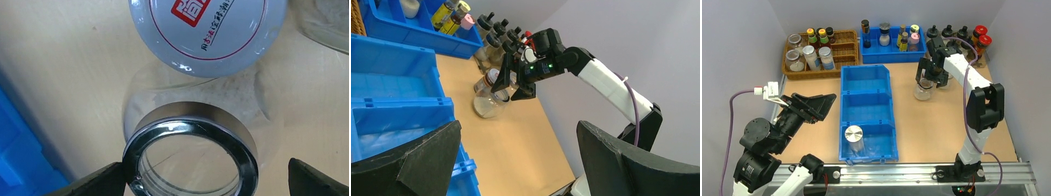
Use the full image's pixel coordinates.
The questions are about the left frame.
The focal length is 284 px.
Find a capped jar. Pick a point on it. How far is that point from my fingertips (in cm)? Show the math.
Where the fingertips would meet: at (206, 166), depth ≈ 14.9 cm
Capped jar: at (205, 11), depth ≈ 10.9 cm
Forward = object depth − fingertip depth = 10.9 − 14.9 = -4.0 cm
Right of the fingertips ≈ 0.1 cm
Down from the fingertips ≈ -6.5 cm
Distance = √(forward² + right² + down²) = √((-4.0)² + 0.1² + (-6.5)²) = 7.6 cm
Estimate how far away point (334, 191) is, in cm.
9.5
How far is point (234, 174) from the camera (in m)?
0.147
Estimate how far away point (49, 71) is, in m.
0.232
